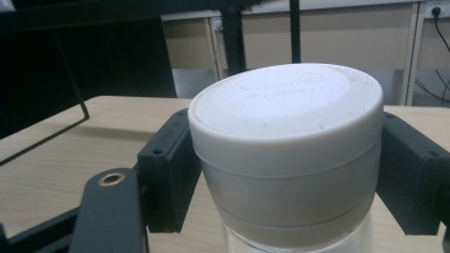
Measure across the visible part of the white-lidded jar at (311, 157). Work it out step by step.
Actual size ≈ 5.1 cm
Opposite edges: (199, 157), (379, 157)
Apparent size = 379 − 199 = 180 px
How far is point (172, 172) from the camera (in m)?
0.071
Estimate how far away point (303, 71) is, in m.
0.095
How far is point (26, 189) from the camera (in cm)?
35.9
